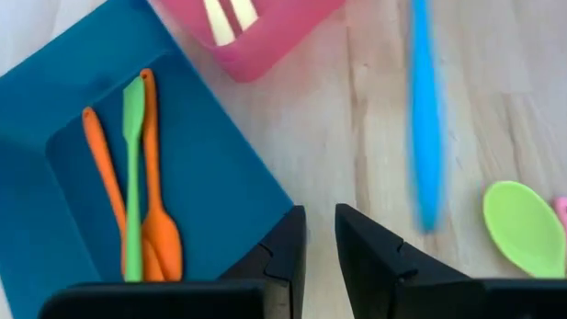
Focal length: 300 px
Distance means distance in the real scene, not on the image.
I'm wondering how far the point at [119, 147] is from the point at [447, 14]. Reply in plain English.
Approximately 31.9cm.

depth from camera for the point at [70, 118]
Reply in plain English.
29.3cm from the camera.

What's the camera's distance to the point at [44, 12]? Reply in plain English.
I'd estimate 35.2cm.

